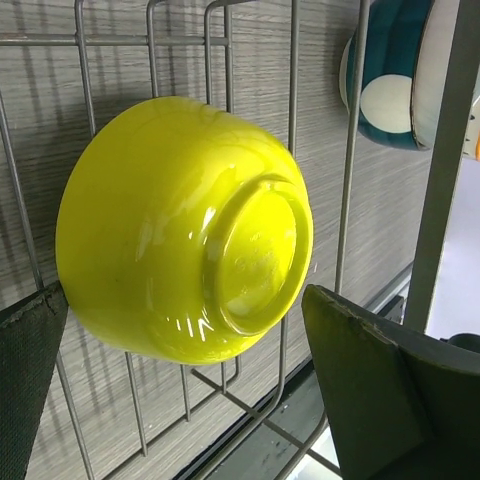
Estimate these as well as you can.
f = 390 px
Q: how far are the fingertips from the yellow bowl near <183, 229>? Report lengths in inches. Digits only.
1.5

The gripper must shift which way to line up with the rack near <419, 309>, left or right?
right

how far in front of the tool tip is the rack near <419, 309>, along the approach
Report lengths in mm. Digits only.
6

